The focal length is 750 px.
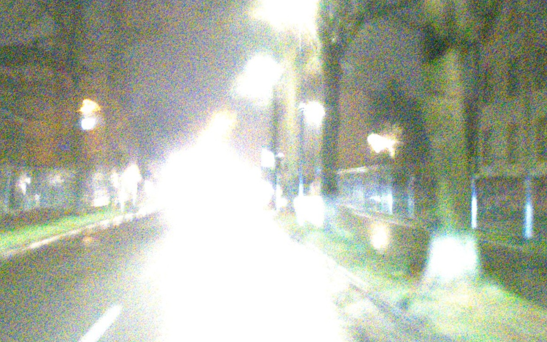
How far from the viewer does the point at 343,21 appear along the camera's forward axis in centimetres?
2124

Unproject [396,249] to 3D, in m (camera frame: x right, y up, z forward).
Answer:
(2.75, -1.66, 16.88)

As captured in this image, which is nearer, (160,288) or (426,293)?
(426,293)

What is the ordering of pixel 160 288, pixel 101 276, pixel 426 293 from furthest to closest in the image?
pixel 101 276
pixel 160 288
pixel 426 293

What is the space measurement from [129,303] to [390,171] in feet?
73.3

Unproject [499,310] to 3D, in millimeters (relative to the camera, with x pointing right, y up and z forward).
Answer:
(2443, -1443, 8213)

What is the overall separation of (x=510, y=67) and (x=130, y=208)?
22.5m

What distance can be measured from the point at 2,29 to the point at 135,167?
649 inches

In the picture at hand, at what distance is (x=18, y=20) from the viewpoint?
30.1 metres

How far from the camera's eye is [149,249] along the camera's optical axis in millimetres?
17837

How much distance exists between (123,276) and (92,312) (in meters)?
3.59

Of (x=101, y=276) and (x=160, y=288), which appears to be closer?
(x=160, y=288)

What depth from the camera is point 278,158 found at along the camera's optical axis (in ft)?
168

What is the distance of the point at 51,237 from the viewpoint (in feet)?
68.4

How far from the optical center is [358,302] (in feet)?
32.6

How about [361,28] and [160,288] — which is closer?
[160,288]

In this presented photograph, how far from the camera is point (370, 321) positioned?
876 cm

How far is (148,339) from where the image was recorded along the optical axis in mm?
7237

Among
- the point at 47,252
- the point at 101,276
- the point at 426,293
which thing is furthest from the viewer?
the point at 47,252

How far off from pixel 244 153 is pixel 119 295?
41.0 m

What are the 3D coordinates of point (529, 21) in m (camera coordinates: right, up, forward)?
(12.73, 7.10, 38.13)

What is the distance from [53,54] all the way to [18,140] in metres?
40.4

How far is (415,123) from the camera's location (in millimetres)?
9878
